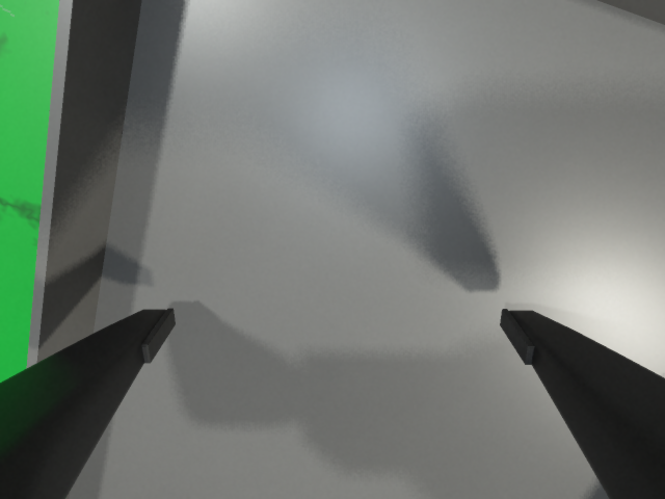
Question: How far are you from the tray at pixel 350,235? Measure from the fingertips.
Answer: 0.9 inches

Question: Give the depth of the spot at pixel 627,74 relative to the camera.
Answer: 4.4 inches

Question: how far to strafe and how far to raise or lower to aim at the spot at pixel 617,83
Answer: right by 2.6 inches, up by 2.3 inches

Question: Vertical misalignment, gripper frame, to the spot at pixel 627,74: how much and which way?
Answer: up by 2.3 inches

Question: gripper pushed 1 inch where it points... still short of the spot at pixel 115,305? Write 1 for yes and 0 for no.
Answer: 0

